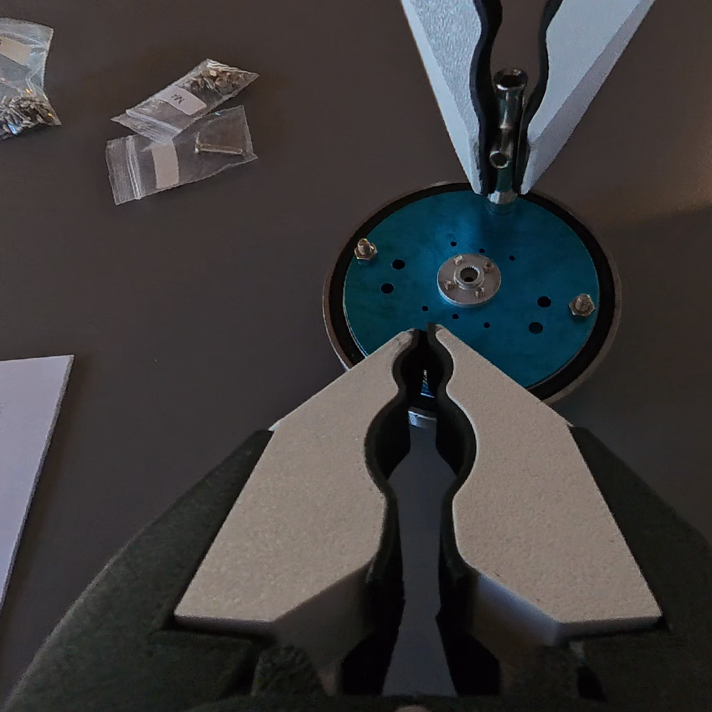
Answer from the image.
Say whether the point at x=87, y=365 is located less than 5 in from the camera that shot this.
no
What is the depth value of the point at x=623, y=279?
7.1 in
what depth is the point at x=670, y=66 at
9.1 in
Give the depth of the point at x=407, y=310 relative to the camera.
6.4 in
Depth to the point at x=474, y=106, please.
5.7 in
